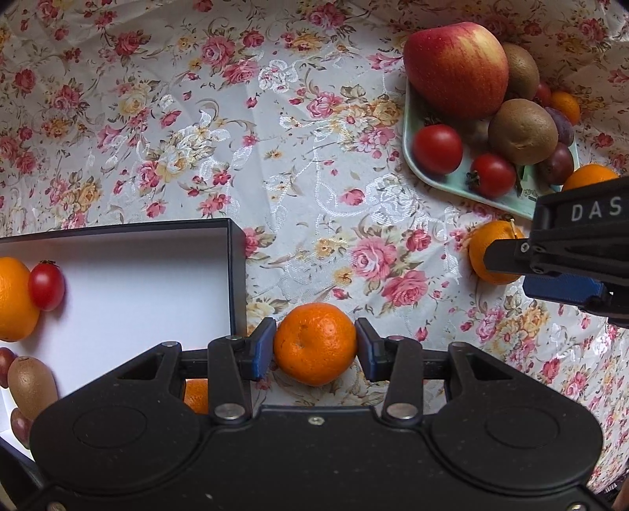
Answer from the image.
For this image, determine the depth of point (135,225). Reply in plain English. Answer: Point (135,225) lies at roughly 138 mm from the camera.
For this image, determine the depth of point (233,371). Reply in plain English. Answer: Point (233,371) lies at roughly 78 mm from the camera.
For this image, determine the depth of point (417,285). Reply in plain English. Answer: Point (417,285) lies at roughly 181 mm from the camera.
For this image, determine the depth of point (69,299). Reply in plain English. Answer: Point (69,299) lies at roughly 167 mm from the camera.
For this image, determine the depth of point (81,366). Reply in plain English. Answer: Point (81,366) lies at roughly 162 mm from the camera.
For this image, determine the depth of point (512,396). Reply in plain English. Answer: Point (512,396) lies at roughly 57 mm from the camera.
